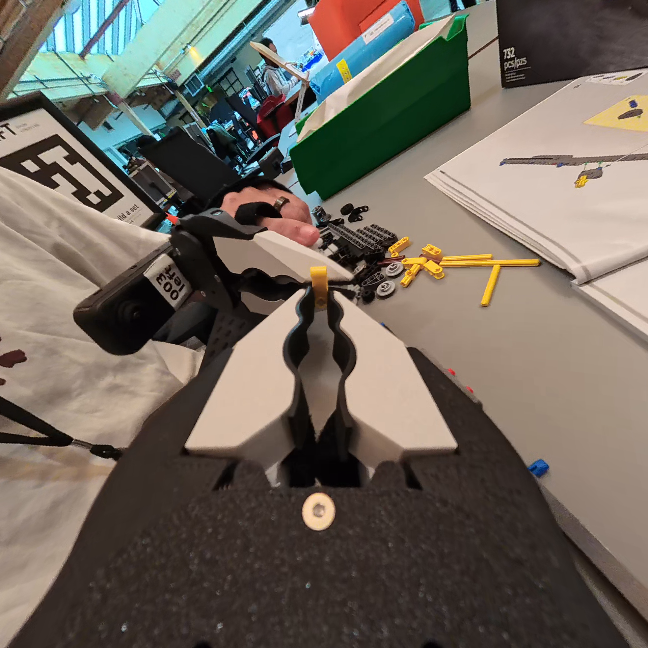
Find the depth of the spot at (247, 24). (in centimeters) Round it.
457 centimeters.

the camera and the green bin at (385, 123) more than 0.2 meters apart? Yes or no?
Yes.

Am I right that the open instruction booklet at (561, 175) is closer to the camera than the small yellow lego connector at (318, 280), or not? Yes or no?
No.

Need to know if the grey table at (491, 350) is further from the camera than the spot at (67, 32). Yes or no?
No.

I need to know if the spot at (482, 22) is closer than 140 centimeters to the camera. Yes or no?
Yes.

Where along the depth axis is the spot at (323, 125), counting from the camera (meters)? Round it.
0.41 meters.

